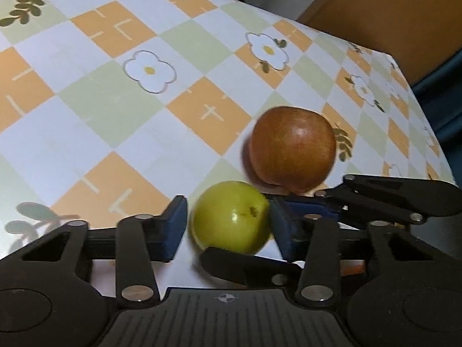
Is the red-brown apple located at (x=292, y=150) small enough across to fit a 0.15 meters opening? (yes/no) Yes
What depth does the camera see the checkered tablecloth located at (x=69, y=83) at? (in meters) 0.181 meters
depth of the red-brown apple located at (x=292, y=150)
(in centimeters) 18.9 centimeters
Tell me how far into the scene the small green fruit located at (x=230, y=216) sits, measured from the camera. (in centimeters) 14.9 centimeters
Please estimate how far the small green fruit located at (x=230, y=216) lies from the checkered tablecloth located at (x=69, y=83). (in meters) 0.133 meters
